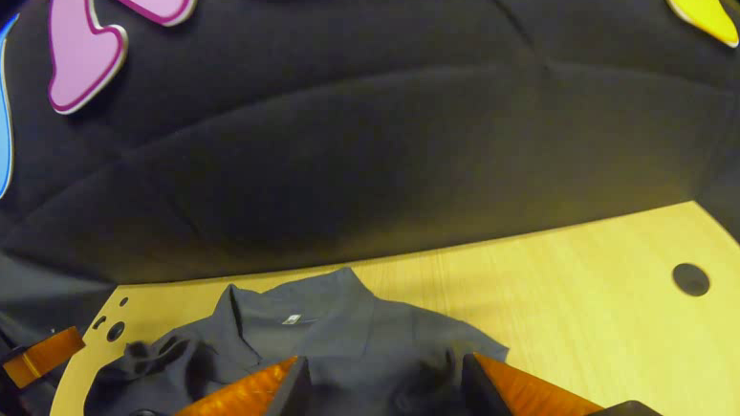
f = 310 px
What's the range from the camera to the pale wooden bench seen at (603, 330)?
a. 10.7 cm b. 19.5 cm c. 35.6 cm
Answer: b
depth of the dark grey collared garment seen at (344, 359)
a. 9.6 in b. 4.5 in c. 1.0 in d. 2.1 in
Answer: a
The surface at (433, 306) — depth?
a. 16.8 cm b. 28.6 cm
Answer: b
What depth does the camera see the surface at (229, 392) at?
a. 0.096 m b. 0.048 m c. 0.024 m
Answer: a
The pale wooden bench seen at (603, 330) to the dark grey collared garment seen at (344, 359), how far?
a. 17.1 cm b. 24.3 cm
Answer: b
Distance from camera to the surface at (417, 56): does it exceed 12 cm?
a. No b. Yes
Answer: b
